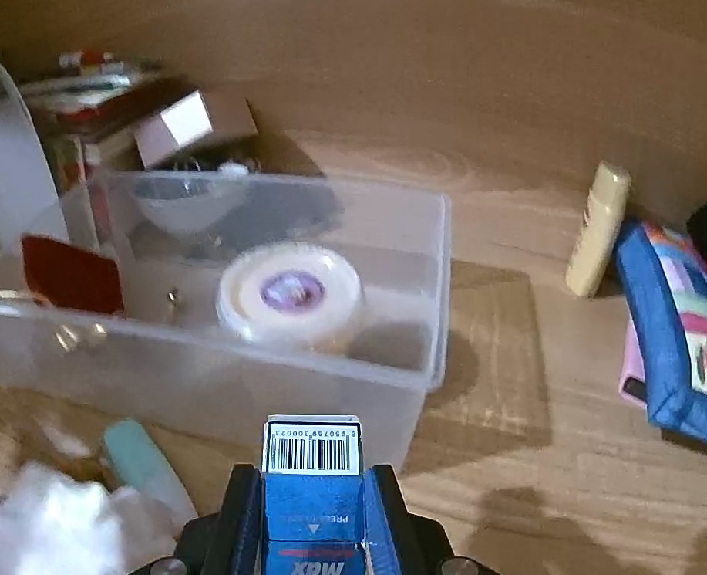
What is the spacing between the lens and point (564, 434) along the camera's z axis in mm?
231

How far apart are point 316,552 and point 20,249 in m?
0.254

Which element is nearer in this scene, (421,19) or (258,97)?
(421,19)

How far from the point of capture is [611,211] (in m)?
0.286

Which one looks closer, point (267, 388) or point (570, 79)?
point (267, 388)

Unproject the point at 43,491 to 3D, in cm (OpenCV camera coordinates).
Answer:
(-9.9, 6.2, 11.8)

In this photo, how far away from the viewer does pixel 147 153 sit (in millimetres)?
336

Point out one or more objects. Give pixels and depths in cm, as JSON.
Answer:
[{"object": "blue pouch", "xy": [694, 345], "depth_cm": 20.5}, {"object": "white cloth pouch", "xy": [62, 530], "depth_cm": 10.8}, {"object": "cream bottle", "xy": [597, 229], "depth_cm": 29.9}, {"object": "small bowl", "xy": [185, 206], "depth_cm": 32.2}, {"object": "white lidded tub", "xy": [289, 302], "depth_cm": 20.8}, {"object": "red case", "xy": [73, 275], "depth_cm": 25.9}]

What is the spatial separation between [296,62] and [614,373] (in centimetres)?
31.9

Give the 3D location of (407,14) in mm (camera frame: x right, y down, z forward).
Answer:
(43, -200, 305)

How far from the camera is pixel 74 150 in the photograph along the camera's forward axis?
311mm

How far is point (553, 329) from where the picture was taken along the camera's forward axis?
301 millimetres

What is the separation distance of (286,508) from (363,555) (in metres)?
0.022

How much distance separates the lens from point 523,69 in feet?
0.999

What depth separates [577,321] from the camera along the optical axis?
31.2 cm

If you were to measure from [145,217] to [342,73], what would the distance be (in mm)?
185

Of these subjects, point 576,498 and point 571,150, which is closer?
point 576,498

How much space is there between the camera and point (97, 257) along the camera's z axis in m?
0.287
